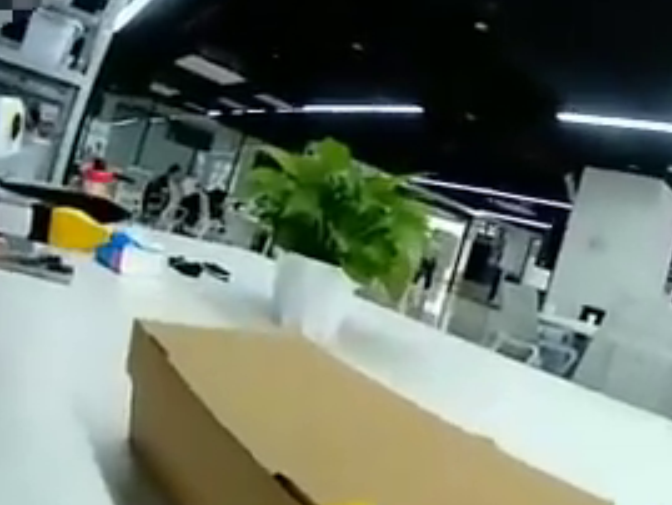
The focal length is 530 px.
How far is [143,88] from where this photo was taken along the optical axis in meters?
5.51

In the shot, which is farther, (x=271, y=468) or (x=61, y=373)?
(x=61, y=373)

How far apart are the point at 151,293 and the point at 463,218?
4.84 metres

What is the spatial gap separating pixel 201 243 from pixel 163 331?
5.185ft

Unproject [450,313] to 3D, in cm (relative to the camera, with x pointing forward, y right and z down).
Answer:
(532.2, 118.4, 63.5)

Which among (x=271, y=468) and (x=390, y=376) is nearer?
(x=271, y=468)

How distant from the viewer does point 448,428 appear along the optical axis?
299mm

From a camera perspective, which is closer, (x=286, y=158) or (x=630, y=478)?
(x=630, y=478)

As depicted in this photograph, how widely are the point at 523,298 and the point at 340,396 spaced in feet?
11.12

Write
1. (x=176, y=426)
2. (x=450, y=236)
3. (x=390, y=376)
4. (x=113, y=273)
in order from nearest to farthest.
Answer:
(x=176, y=426), (x=390, y=376), (x=113, y=273), (x=450, y=236)

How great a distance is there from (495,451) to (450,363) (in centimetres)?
73.5

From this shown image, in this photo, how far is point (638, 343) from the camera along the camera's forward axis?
110.5 cm

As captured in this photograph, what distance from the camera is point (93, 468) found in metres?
0.31

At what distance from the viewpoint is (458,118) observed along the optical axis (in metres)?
5.22

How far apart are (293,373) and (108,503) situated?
15.3 centimetres

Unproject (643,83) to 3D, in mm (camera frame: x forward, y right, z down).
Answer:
(3121, 2093, -1250)

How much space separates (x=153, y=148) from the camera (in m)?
5.62

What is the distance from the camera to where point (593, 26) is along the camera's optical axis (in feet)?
9.12

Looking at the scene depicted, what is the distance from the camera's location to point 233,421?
0.24 metres

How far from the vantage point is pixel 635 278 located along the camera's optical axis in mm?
4800

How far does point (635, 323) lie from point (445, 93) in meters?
4.01

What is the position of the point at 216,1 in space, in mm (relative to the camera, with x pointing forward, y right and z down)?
(4380, -1238, -2253)

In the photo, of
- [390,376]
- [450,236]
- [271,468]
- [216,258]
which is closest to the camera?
[271,468]
